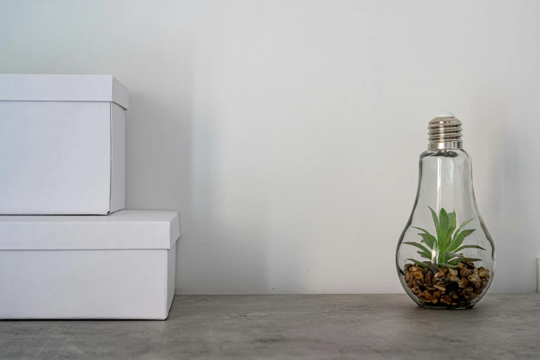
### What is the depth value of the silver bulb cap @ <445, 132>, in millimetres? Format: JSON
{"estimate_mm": 741}

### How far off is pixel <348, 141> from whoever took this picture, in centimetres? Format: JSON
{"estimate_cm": 83.2}

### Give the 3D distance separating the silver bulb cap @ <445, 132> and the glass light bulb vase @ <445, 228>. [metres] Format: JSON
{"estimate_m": 0.092}

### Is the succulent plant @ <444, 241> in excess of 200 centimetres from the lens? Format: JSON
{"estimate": false}

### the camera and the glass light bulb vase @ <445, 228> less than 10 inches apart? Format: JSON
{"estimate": false}

